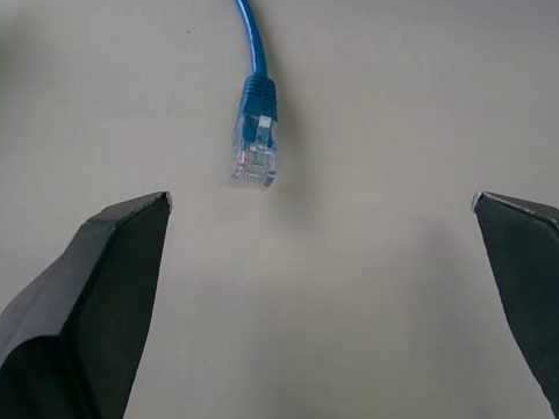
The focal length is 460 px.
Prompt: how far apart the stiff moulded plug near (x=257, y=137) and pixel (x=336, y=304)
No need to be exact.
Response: approximately 2 in

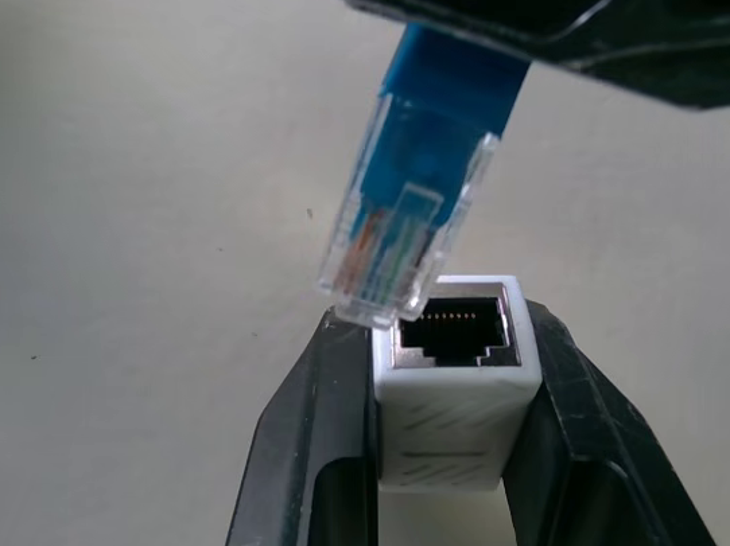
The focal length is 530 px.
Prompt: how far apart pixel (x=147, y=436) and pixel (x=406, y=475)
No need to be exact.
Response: approximately 2 in

